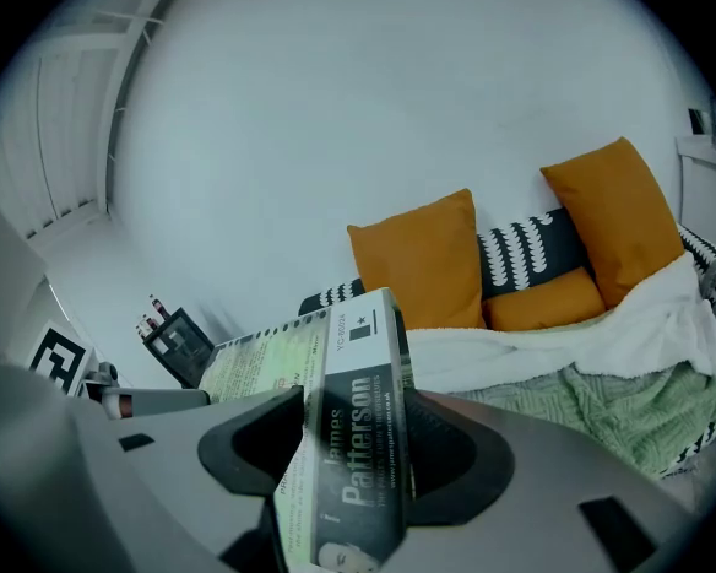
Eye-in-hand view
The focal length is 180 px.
- I'd like the distance from the camera to point 226,301. Tell me briefly.
- About 45.8 in from the camera.
- How much extra distance from the camera does point 212,338 have compared with point 243,207? Answer in a sentence.
- It's 35.9 in deeper.
- Quick one: depth of point 410,460? Answer in a sentence.
- It's roughly 2.9 in from the lens.
- Distance from point 410,460 to point 502,236? Tell me briefly.
- About 24.4 in.
- Is distance camera to point 502,236 smaller than 40 in?
- Yes.
- Give me the direct distance from point 224,187 to point 226,301. Tell me briefly.
- Around 32.2 in.
